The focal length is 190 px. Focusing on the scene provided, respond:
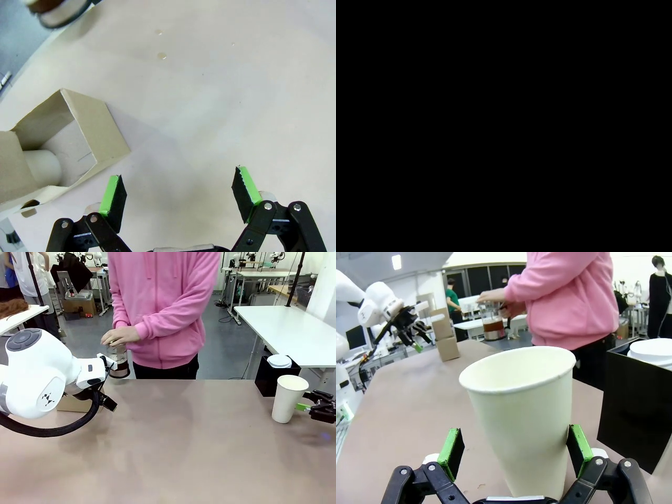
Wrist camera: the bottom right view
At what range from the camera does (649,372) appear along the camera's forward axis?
162 mm

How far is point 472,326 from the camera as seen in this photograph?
1.826m

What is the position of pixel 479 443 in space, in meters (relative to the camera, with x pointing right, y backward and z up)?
(-0.041, -0.305, -0.103)

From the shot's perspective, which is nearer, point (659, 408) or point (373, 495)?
point (659, 408)

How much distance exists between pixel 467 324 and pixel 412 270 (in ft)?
15.770

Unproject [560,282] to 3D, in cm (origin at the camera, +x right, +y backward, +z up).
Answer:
(16.4, -49.6, 29.6)

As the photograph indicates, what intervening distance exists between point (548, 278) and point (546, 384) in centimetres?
51.5

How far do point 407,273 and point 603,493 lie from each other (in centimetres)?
684.0

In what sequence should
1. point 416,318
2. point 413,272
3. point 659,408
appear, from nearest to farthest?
point 659,408
point 416,318
point 413,272

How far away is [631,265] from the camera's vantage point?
341.8 centimetres

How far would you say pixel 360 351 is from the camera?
8.686 feet

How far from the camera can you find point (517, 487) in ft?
0.486

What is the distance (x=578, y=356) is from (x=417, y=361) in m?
0.737

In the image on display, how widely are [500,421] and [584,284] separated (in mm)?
562

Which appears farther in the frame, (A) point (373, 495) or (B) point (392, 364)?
(B) point (392, 364)

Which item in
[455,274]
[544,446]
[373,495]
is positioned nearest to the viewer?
[544,446]

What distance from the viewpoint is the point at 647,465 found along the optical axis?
7.21 inches

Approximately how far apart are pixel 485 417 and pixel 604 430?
21.1 centimetres

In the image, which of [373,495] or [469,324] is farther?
[469,324]

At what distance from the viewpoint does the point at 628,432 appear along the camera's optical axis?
20.7 centimetres

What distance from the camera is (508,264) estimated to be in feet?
19.824

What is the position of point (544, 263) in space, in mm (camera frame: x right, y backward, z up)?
(119, -479, 350)

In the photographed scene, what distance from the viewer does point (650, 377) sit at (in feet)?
0.533
